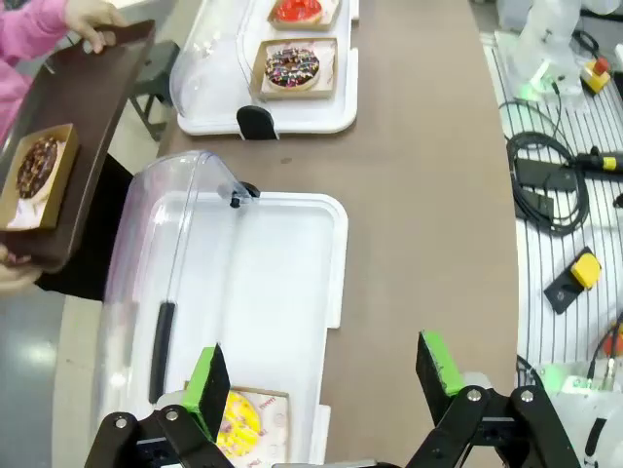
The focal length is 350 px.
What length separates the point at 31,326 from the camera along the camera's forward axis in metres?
1.508

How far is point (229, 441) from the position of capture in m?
0.389

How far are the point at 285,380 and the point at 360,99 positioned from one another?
1.479ft

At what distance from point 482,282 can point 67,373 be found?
1.874 metres

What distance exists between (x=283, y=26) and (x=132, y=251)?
20.52 inches

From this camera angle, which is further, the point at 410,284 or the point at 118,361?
the point at 410,284

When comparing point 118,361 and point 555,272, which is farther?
point 555,272

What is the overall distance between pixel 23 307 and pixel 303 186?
2.027m

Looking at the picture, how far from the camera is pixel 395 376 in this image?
1.390 ft

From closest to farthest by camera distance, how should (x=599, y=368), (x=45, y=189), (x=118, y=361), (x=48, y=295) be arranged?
(x=118, y=361)
(x=45, y=189)
(x=599, y=368)
(x=48, y=295)

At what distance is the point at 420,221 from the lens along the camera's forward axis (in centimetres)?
48.3

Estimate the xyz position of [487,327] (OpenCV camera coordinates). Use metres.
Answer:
(0.240, 0.120, 0.426)

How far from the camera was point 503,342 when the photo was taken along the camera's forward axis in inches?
16.38

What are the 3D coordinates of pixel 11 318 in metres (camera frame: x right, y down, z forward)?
(-1.822, 0.485, 1.539)

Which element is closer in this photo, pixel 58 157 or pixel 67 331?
pixel 58 157

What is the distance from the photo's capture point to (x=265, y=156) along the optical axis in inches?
21.46

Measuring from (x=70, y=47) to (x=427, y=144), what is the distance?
0.638 metres

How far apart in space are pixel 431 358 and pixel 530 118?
2.596 feet

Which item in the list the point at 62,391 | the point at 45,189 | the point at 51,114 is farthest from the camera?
the point at 62,391

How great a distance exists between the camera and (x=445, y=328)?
1.426 feet

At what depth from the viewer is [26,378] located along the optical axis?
1412mm

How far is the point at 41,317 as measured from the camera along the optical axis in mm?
1518

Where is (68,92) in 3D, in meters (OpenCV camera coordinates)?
(-0.383, -0.232, 0.429)
